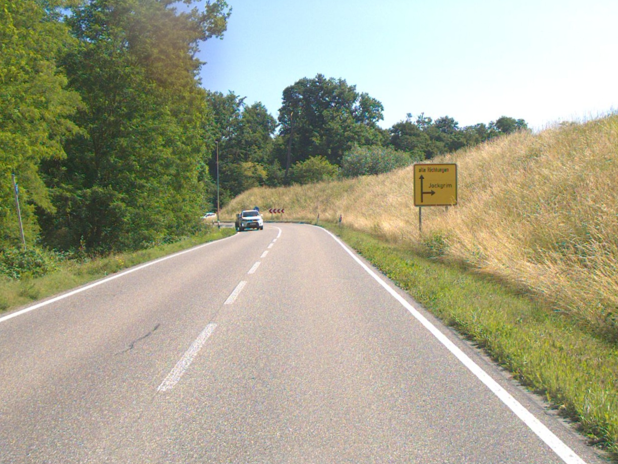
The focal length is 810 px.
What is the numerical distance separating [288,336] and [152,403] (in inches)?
132

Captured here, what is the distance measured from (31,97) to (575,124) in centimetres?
1894

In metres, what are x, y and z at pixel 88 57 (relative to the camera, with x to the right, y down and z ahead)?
(-8.39, -6.30, 30.84)

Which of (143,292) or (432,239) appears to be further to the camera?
(432,239)

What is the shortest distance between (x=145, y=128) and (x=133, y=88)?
2617 mm

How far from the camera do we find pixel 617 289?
10654 mm

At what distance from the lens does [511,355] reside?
26.5 feet

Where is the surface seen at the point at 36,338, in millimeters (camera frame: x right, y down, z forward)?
(-3074, 1141, 9278)

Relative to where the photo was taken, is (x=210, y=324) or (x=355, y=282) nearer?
(x=210, y=324)

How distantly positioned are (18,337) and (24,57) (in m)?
12.0

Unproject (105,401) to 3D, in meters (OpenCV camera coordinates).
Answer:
(-1.57, 1.24, 6.35)

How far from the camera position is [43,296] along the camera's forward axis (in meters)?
13.5

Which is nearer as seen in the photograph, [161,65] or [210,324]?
[210,324]

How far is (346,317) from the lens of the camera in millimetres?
11247

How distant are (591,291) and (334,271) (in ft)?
28.0

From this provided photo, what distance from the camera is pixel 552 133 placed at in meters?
30.2

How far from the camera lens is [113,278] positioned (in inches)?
678

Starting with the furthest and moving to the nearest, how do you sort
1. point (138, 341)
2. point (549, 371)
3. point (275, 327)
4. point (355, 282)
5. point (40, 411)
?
1. point (355, 282)
2. point (275, 327)
3. point (138, 341)
4. point (549, 371)
5. point (40, 411)

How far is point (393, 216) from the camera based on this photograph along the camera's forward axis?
1554 inches

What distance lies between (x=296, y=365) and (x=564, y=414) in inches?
104

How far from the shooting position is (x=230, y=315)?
11234 millimetres

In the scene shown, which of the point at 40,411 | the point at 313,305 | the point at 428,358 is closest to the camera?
the point at 40,411

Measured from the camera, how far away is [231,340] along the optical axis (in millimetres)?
9296
